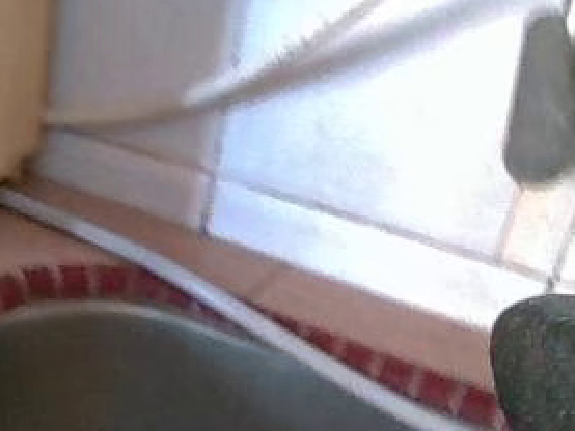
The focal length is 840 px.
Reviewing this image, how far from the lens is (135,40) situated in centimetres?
47.0

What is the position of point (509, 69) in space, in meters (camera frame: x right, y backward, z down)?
(0.101, -0.412, -0.068)

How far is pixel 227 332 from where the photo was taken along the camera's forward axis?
1.290 ft

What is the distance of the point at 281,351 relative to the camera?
38.5 cm

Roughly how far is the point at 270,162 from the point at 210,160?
3.6 centimetres

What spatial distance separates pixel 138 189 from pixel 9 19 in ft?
0.415

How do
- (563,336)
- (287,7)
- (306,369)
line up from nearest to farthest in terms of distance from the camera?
(563,336), (306,369), (287,7)

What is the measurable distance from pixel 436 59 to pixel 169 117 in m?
0.149

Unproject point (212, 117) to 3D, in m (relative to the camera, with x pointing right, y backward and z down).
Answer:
(-0.043, -0.466, -0.055)

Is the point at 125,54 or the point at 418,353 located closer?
the point at 418,353

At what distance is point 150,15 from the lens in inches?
18.25

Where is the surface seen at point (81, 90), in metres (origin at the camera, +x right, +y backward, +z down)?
(-0.124, -0.488, -0.076)

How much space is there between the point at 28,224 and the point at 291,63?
0.545ft

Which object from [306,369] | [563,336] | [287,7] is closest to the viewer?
[563,336]

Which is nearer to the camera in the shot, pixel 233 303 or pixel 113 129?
pixel 233 303

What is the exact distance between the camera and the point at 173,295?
0.409 meters

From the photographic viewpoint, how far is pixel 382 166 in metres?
0.442

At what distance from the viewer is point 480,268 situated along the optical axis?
43.9cm

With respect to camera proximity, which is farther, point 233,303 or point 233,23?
point 233,23

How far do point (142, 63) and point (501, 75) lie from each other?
0.631 ft

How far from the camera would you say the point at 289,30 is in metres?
0.441

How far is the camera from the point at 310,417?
0.385m

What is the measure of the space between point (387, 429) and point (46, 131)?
0.908ft
